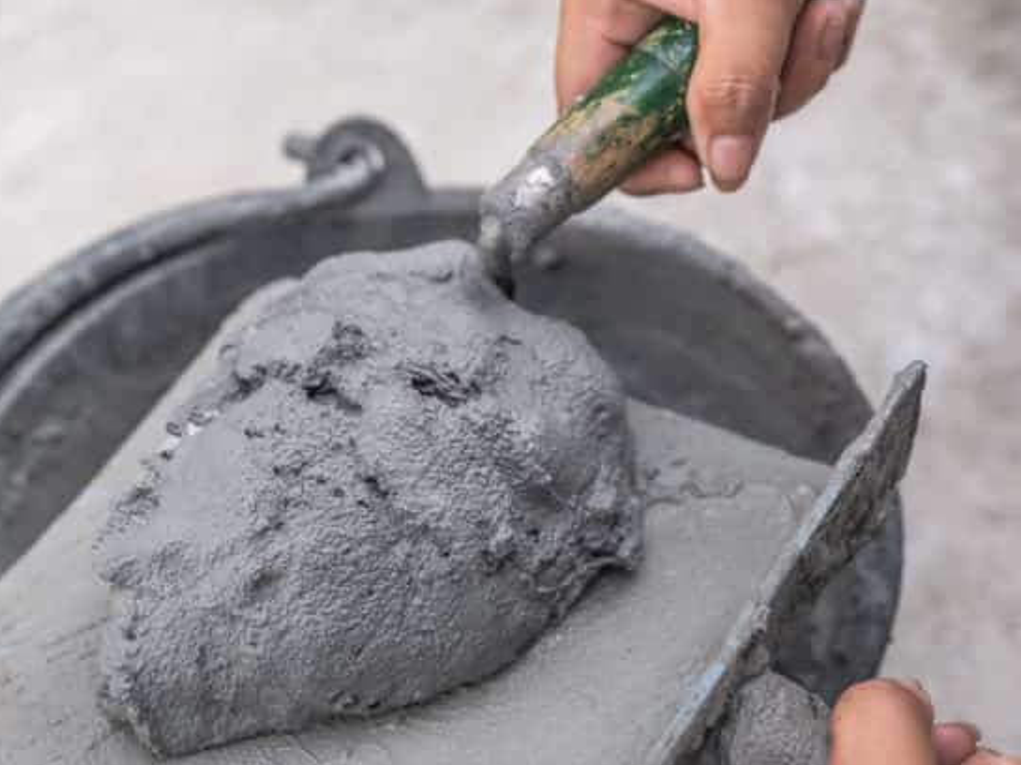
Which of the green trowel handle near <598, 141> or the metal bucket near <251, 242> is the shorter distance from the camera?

The green trowel handle.

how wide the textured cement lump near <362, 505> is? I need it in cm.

14.3 centimeters.

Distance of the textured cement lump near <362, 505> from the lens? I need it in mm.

526 millimeters.

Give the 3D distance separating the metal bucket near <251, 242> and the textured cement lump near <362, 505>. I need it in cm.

16.8 centimeters.

